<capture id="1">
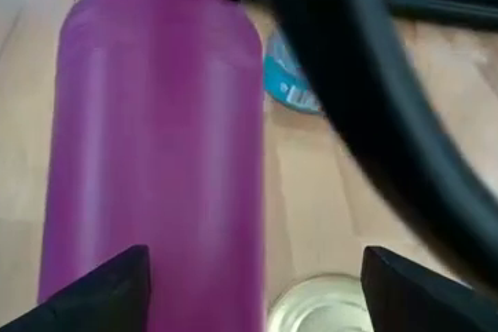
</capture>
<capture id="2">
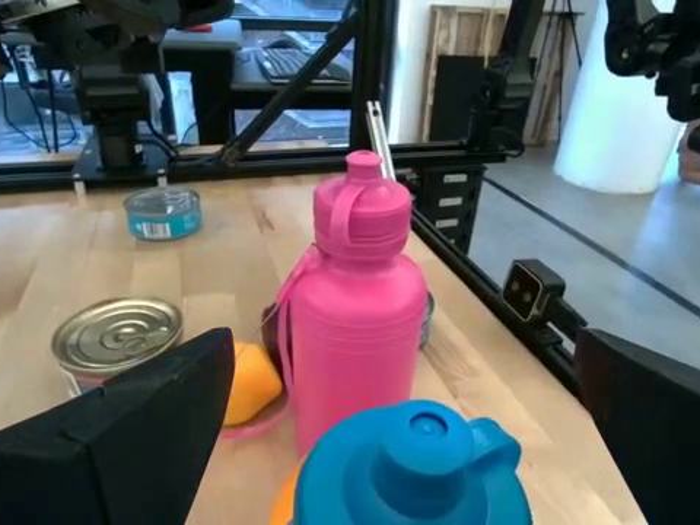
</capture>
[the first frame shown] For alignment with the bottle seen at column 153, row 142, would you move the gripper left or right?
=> left
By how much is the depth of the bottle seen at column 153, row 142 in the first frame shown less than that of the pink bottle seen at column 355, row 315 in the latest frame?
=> 10.2 cm
